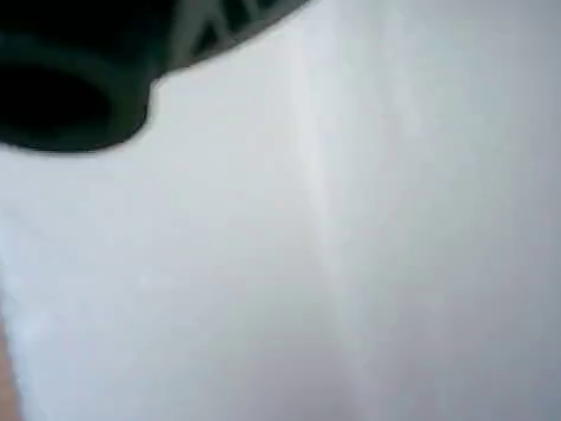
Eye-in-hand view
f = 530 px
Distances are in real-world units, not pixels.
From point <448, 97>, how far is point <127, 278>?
16.4 centimeters
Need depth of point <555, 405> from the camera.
23.6 centimeters
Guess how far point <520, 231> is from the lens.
23.3 centimeters
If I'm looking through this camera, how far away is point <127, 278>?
24.4 centimeters
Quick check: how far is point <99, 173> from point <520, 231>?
19.0 centimeters
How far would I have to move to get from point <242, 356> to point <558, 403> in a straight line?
14.7 centimeters
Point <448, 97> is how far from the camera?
23.2 centimeters
